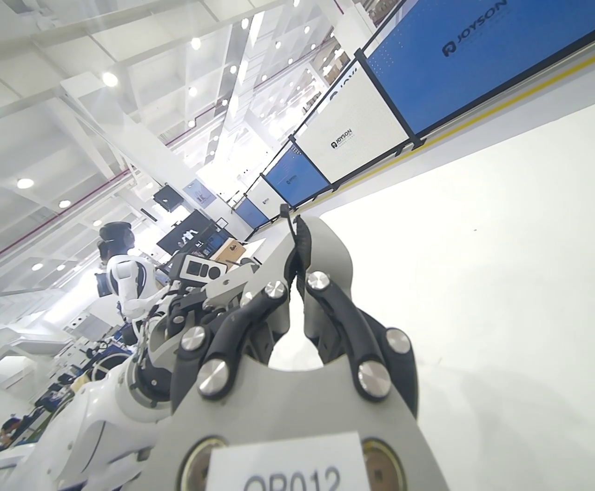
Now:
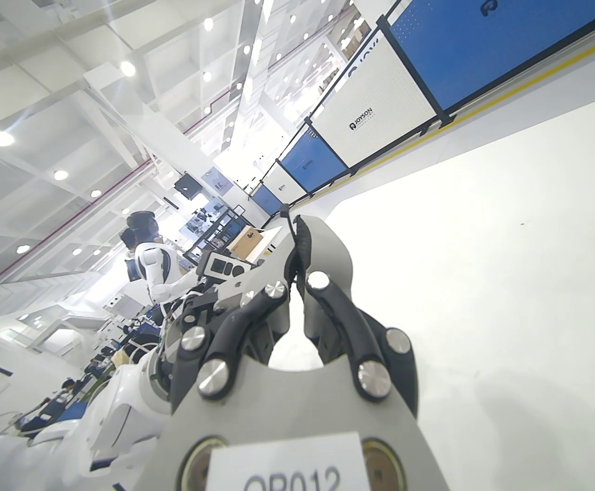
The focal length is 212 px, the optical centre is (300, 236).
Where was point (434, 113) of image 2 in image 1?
[407, 136]
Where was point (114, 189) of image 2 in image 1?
[85, 199]
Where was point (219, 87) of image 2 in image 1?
[204, 103]
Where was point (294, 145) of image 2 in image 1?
[278, 161]
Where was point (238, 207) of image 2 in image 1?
[220, 219]
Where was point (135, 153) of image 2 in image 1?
[112, 163]
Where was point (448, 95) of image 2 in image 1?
[419, 120]
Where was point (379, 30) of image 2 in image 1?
[357, 61]
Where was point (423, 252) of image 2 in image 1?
[395, 258]
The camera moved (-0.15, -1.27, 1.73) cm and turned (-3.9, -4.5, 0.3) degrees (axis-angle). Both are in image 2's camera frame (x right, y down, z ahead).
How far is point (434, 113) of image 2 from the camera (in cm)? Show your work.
Match in image 1: (407, 136)
Lens distortion: small
With the camera's turn undone = (407, 136) rotated by (3.9, 4.5, -0.3) degrees = (433, 112)
Disparity in x = 433 - 434 = -1 px, too small to triangulate
Estimated depth: about 205.7 cm
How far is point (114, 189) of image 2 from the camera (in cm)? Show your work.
Match in image 1: (85, 199)
Lens distortion: too large to triangulate
Estimated depth: about 453.9 cm
